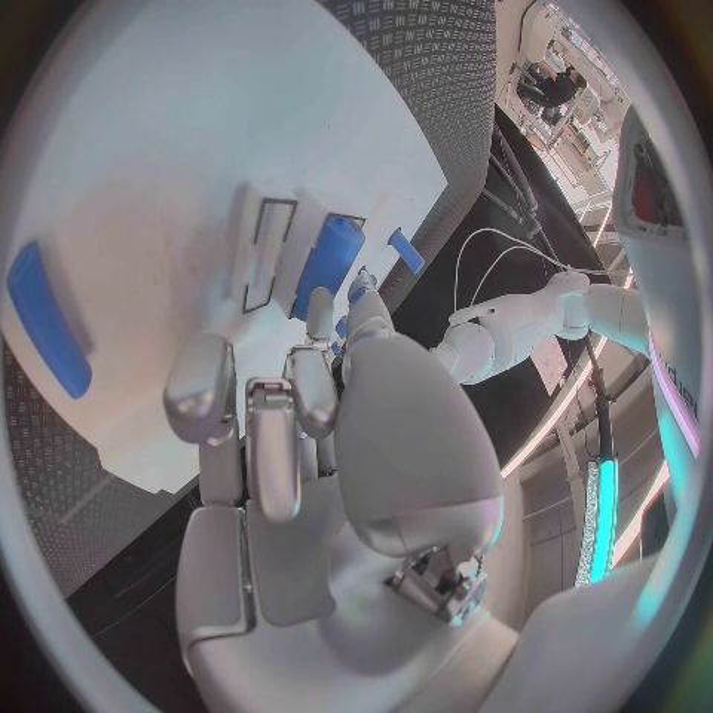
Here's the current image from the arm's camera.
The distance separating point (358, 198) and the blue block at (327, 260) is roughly 53 millimeters.
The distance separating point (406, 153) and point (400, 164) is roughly 9 millimeters.
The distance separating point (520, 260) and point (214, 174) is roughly 849 millimeters.
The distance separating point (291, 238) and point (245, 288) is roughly 32 millimeters.
